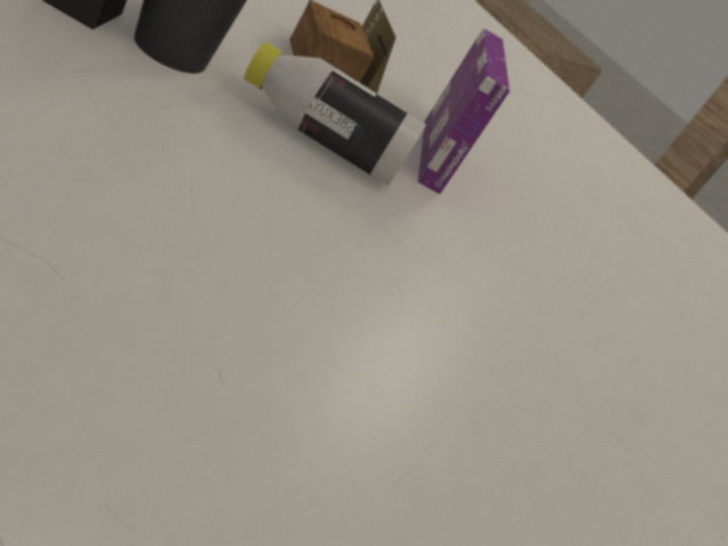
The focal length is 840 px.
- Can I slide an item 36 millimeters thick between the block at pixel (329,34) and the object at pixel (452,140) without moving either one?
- yes
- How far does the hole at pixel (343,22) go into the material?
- 3 millimeters
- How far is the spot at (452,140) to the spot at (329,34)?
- 138 millimeters
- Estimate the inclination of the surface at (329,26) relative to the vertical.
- 89°
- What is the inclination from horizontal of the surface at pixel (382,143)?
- 72°
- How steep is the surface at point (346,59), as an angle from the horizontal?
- 90°
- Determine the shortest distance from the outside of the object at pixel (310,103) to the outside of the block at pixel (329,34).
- 66 millimeters
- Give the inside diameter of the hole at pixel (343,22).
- 25 millimeters
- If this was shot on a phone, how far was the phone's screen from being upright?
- 30°
